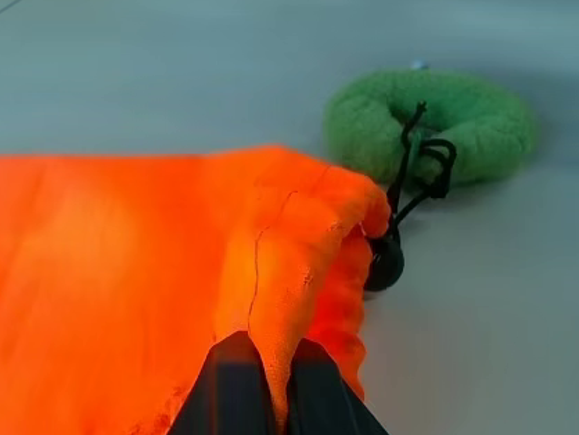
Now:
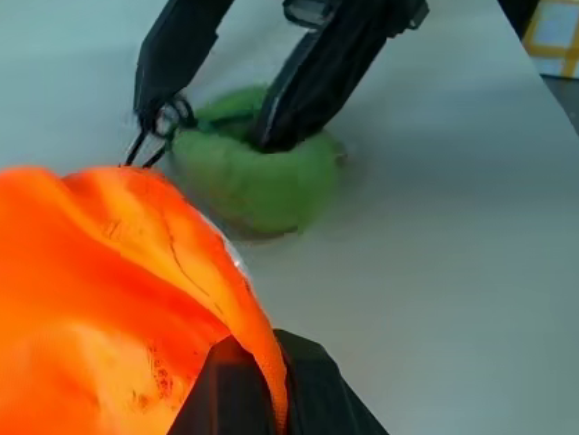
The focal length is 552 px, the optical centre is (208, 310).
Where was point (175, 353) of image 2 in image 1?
hidden
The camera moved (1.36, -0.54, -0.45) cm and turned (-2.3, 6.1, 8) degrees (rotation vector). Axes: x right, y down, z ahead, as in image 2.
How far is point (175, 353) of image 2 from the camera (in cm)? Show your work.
In image 1: hidden, so can't triangulate
Estimated depth ≈ 10.8 cm
